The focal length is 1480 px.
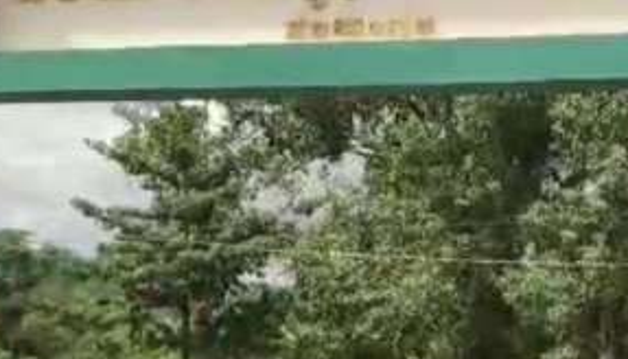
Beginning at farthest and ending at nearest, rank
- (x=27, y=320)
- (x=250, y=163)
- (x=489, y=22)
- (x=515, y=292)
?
(x=27, y=320) > (x=250, y=163) > (x=515, y=292) > (x=489, y=22)

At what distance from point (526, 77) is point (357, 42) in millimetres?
986

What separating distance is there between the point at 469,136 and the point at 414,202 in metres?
0.90

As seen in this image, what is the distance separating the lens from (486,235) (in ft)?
50.2

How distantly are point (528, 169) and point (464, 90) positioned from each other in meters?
8.09

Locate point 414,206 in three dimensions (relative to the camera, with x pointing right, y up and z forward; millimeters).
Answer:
(1048, -285, 15370)

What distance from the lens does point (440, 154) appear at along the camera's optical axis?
1555 cm

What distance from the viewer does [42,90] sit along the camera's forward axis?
334 inches

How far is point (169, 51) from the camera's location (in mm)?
8343

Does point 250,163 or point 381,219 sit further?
point 250,163

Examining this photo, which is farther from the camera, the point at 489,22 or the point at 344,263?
the point at 344,263

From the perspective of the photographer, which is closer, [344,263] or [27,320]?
[344,263]

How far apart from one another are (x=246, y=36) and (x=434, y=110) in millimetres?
7846

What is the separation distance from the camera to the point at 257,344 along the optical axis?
69.3 feet

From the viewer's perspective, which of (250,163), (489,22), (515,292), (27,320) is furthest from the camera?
(27,320)

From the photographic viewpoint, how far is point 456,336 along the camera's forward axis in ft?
50.1

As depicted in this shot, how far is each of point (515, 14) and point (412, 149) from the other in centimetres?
741

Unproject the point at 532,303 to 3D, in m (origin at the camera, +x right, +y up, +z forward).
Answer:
(2.14, -1.21, 14.43)

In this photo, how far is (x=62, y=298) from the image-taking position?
3041 centimetres

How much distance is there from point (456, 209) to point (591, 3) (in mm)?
7237

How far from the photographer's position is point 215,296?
2132 centimetres

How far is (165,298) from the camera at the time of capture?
22.0m

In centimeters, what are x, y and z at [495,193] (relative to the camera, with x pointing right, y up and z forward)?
(188, -15, 1529)
